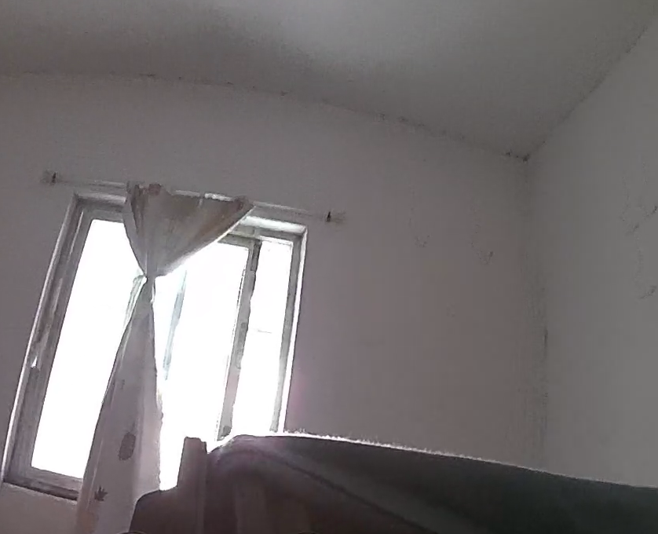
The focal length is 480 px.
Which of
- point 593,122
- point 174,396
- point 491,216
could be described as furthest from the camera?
point 491,216

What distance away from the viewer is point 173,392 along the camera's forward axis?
1.645m

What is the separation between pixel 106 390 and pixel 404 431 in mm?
1087

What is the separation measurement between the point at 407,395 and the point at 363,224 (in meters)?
0.721

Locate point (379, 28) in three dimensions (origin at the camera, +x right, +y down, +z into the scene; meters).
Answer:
(0.253, -0.972, 1.816)

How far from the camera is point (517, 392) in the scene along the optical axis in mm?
1921

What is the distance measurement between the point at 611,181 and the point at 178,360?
6.285 feet

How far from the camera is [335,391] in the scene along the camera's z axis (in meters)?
1.718

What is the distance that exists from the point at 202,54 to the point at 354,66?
671 mm

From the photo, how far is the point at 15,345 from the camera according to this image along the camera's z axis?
146.3 cm

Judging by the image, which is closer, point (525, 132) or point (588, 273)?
point (588, 273)

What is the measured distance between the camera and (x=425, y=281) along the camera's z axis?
2.005 metres

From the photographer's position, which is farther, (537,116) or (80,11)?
(537,116)

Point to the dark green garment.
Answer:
(497, 528)

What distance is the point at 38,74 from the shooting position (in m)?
1.976

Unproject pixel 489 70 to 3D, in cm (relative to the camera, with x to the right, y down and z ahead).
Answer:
(74.7, -86.9, 194.7)

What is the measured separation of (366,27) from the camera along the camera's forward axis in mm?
1813

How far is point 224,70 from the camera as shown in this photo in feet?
6.792
